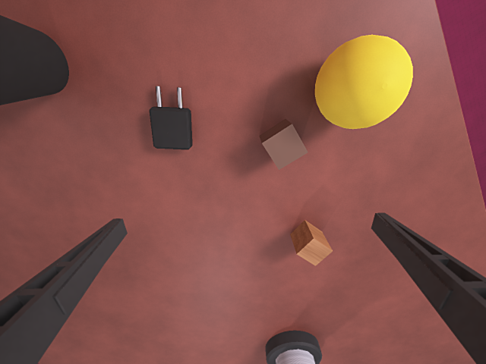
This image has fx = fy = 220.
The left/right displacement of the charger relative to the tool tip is 69mm left.
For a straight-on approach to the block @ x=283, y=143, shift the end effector 33mm right and 4mm up.
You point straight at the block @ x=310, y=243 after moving 69mm right and 103mm down.
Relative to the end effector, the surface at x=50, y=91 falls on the left.
